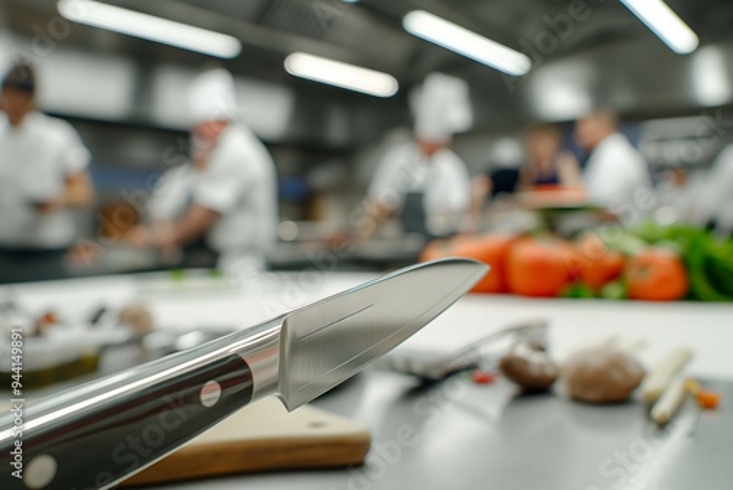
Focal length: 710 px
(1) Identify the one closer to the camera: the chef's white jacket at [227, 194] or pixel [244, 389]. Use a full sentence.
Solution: Of the chef's white jacket at [227, 194] and pixel [244, 389], the shallower in depth is pixel [244, 389].
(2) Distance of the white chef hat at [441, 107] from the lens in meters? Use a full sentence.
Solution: The camera is separated from the white chef hat at [441, 107] by 2.88 meters.
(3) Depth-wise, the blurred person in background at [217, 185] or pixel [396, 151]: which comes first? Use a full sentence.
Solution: Out of the blurred person in background at [217, 185] and pixel [396, 151], closest to the camera is the blurred person in background at [217, 185].
